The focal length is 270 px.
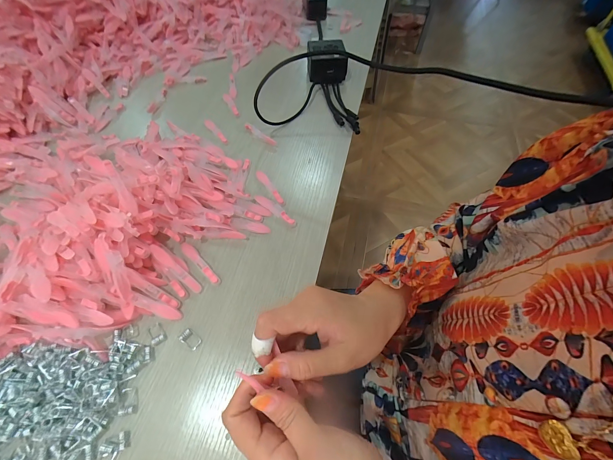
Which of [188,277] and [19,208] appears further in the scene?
[19,208]

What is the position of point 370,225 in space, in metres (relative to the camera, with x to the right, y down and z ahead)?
(0.297, -0.022, 1.241)

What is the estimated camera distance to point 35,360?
0.275 metres

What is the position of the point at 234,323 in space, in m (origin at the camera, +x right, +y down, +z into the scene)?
(-0.082, 0.107, 0.306)

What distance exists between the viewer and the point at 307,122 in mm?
482

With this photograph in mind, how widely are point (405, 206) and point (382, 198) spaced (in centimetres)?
11.7

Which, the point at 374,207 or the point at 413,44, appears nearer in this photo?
the point at 374,207

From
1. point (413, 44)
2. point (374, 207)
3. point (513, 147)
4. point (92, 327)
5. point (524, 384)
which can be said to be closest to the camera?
point (524, 384)

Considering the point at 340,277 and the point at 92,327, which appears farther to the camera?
the point at 340,277

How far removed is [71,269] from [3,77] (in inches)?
16.77

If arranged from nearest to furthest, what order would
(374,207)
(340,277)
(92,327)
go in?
(92,327) < (340,277) < (374,207)

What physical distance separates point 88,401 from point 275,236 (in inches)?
9.97

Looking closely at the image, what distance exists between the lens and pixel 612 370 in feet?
0.471

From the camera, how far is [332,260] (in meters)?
1.135

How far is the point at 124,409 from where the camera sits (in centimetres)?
25.8

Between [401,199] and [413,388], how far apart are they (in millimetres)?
1158

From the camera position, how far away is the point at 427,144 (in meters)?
1.495

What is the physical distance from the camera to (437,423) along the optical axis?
0.729 feet

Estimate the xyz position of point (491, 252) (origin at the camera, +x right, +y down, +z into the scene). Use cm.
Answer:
(18.6, 2.3, 26.9)

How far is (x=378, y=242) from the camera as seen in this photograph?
3.898 ft

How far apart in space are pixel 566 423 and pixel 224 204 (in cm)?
37.1

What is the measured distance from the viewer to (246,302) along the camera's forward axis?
31.8 centimetres

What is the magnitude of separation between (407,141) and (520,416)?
1.497m
